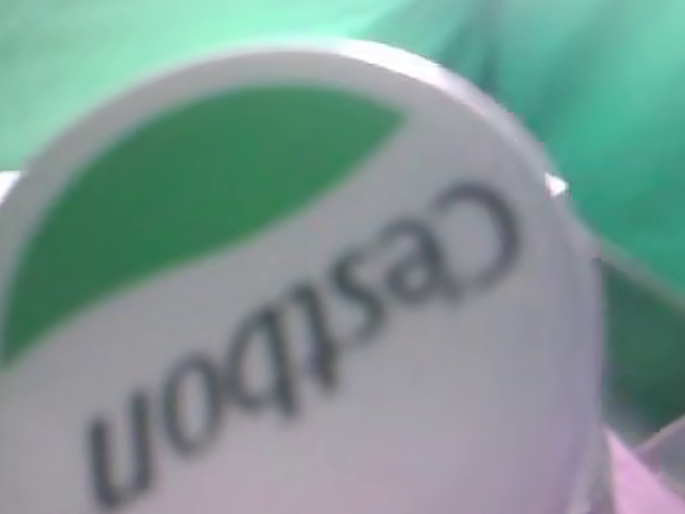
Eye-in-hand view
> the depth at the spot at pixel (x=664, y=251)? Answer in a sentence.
The distance between the camera and the spot at pixel (x=664, y=251) comes out to 0.754 metres.
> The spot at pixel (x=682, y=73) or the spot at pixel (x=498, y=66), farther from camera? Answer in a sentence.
From the camera's viewpoint, the farther of the spot at pixel (x=682, y=73) and the spot at pixel (x=498, y=66) is the spot at pixel (x=498, y=66).
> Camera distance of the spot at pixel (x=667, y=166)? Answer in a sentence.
The distance from the camera to the spot at pixel (x=667, y=166) is 0.726 metres.
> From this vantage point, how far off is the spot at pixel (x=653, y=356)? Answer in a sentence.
The camera sees the spot at pixel (x=653, y=356) at a depth of 0.600 metres.
